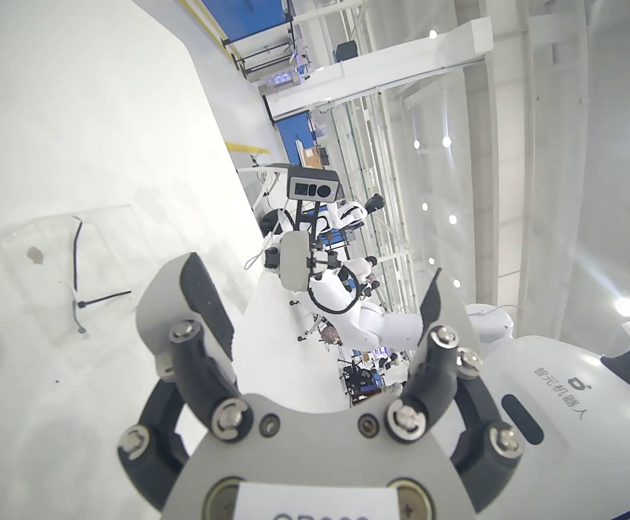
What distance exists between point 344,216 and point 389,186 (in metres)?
3.625

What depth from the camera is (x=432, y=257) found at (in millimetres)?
5978

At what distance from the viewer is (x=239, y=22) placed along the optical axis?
3007mm

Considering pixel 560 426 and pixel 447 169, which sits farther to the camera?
pixel 447 169

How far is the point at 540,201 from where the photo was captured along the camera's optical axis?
3.411 m

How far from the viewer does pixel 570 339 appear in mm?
3486

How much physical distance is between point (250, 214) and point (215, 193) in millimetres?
190

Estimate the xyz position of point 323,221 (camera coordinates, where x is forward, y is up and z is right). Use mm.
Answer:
(2855, 462, 32)

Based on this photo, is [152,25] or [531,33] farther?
[531,33]

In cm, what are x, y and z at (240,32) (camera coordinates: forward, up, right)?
(322.0, 330.3, -117.8)

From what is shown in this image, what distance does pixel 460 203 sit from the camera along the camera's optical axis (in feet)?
15.680

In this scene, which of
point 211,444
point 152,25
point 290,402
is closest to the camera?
point 211,444

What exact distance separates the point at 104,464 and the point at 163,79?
565mm

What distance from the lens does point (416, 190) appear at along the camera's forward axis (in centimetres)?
574.3

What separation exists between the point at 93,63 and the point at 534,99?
15.161ft

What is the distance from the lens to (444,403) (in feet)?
0.216

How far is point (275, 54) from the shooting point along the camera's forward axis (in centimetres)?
401.8

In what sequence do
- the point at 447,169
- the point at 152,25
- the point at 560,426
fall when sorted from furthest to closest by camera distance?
the point at 447,169 → the point at 152,25 → the point at 560,426

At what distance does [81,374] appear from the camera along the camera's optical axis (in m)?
0.173

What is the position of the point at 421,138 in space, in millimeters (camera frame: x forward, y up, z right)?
(5075, 2670, 2202)

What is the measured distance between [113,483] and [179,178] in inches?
15.45

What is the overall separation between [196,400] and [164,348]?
24mm

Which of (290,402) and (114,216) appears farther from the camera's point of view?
(290,402)
